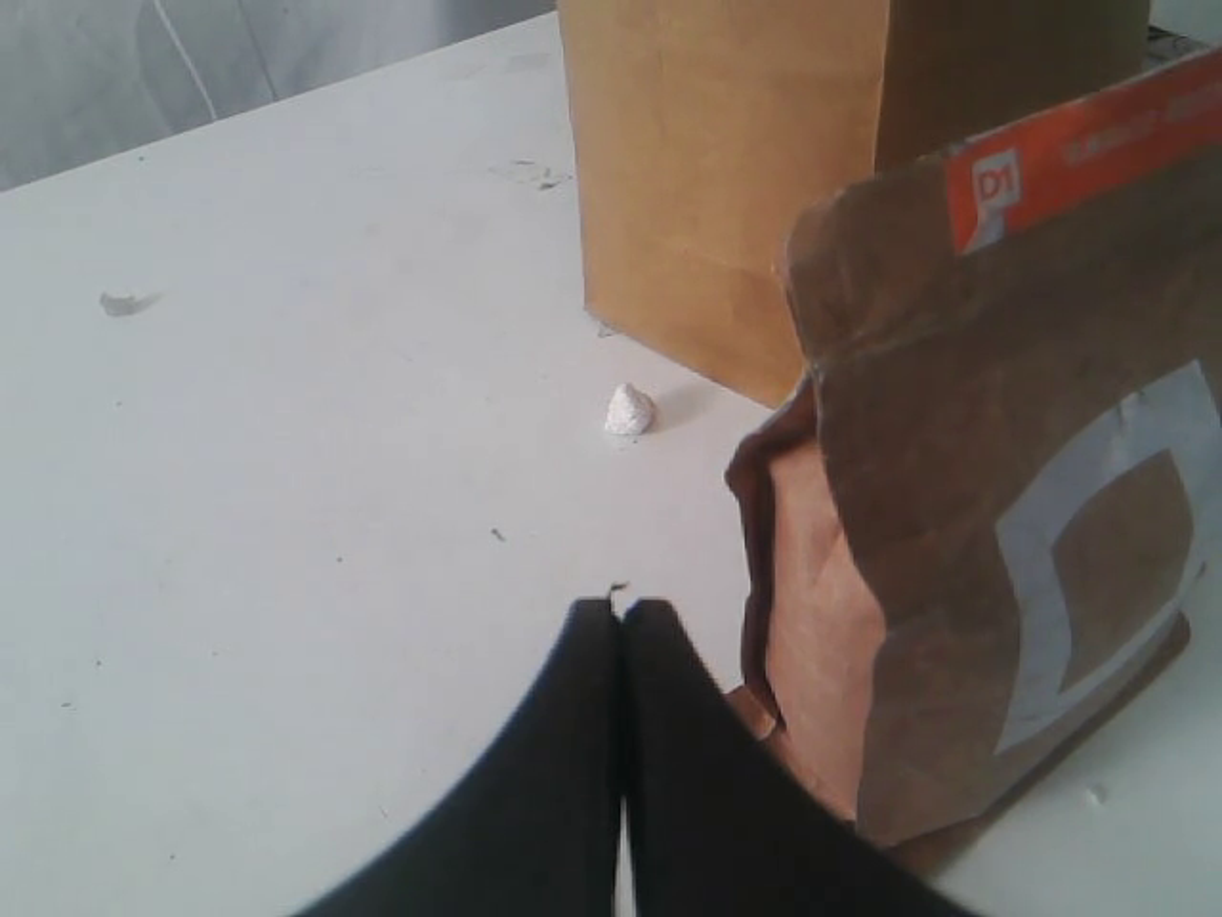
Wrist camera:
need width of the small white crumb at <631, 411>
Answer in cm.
1.8
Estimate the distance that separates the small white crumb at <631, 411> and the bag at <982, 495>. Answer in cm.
19.7
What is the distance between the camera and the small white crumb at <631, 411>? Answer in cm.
35.0
